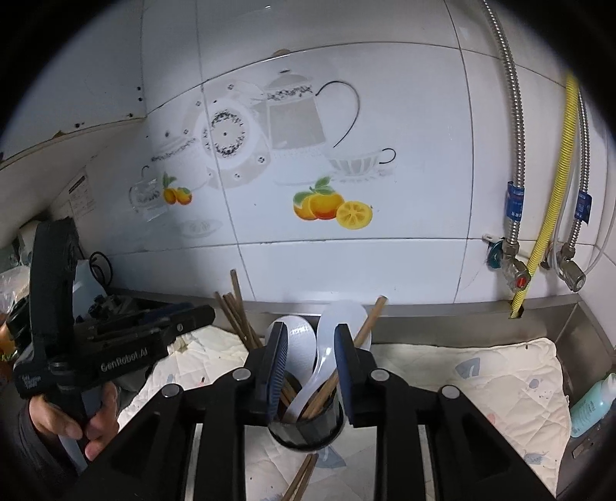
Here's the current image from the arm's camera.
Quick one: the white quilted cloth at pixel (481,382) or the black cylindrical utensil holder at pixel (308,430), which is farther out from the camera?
The white quilted cloth is farther.
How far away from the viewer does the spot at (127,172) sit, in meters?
Looks like 0.319 m.
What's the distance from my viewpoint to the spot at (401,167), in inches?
Maybe 9.5 in.
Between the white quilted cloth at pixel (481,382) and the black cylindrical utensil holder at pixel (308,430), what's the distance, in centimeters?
Just about 28.9 cm.
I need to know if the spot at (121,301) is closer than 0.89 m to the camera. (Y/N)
Y.
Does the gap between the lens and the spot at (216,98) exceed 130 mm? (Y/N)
Y.
